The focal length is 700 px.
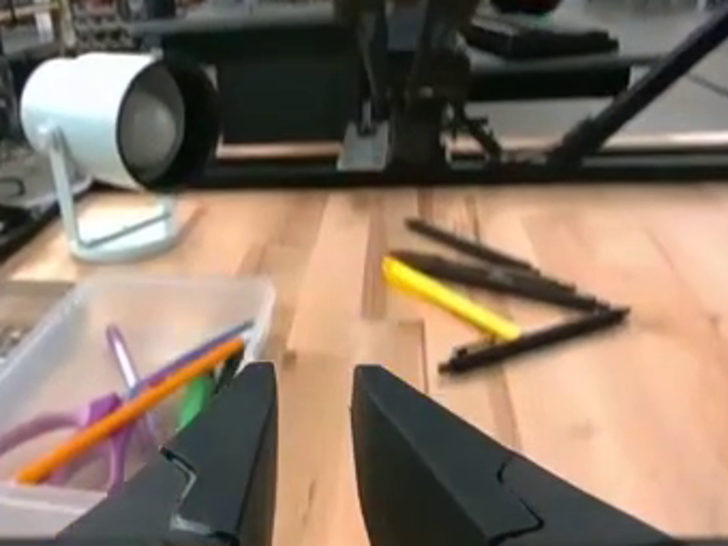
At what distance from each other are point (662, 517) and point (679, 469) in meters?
0.04

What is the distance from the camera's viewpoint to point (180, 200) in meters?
0.70

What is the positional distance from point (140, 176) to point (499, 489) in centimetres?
50.8

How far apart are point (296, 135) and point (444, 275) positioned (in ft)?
1.80

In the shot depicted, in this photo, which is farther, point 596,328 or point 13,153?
point 13,153

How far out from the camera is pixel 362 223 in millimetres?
627

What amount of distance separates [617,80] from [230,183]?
51.7 centimetres

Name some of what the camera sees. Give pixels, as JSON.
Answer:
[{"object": "clear supply box", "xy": [95, 414]}]

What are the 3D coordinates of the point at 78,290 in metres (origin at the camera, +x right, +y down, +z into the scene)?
(-0.186, 0.011, 0.430)

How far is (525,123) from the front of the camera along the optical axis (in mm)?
883

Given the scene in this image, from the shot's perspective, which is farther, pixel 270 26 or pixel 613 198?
pixel 270 26

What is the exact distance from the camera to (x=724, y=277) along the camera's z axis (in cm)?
52.3

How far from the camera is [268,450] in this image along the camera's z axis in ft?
0.26

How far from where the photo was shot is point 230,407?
8.6 cm

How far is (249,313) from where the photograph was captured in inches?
17.43

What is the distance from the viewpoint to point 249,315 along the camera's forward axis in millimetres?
443

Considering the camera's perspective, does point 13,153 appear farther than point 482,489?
Yes

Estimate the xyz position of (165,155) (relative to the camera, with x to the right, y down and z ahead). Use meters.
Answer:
(-0.162, -0.096, 0.550)
